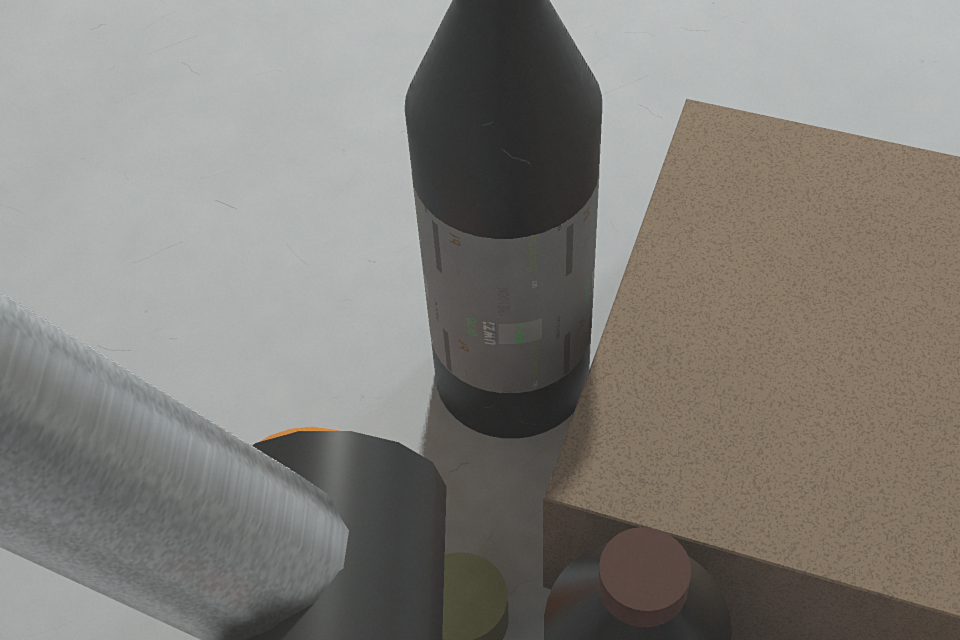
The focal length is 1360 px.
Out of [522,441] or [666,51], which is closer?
[522,441]

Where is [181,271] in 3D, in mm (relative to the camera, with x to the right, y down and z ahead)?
(-158, -26, 716)

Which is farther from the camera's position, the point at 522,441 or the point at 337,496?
the point at 522,441

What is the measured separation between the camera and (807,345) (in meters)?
0.574

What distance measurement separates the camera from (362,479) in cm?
37.9

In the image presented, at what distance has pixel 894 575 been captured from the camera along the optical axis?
20.12 inches

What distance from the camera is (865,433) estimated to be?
0.548 m

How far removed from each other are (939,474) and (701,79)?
325 mm

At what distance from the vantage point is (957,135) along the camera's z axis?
2.468ft

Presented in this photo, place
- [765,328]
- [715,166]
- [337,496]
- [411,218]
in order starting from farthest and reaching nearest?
[411,218] > [715,166] > [765,328] > [337,496]

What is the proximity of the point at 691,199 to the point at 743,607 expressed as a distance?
7.37 inches

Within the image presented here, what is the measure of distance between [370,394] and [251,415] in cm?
5.9

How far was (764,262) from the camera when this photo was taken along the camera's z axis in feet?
1.972

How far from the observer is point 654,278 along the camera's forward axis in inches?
23.55

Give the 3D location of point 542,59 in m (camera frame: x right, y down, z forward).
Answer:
(0.022, -0.092, 0.480)

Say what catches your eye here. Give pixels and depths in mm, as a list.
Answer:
- cylinder [473, 599]: 575 mm

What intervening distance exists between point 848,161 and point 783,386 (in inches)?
5.23

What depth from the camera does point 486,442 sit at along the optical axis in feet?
2.124
